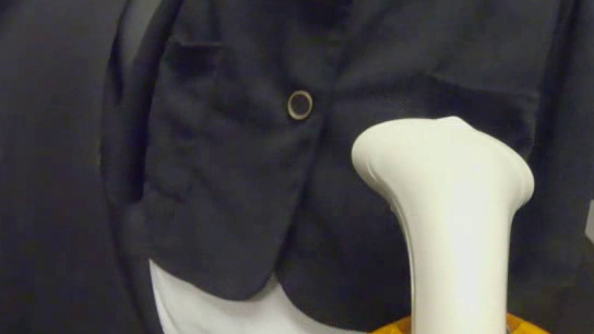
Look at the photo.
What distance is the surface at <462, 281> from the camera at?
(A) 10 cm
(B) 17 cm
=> (A) 10 cm
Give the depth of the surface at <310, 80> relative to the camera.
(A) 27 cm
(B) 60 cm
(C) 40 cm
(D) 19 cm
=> (A) 27 cm
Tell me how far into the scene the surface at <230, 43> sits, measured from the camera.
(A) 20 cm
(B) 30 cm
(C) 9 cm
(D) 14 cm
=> (B) 30 cm
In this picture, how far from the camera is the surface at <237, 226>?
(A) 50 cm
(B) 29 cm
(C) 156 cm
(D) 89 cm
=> (B) 29 cm
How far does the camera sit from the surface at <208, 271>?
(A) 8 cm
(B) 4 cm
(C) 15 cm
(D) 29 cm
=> (D) 29 cm
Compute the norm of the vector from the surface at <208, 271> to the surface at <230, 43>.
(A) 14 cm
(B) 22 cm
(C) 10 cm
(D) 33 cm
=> (B) 22 cm
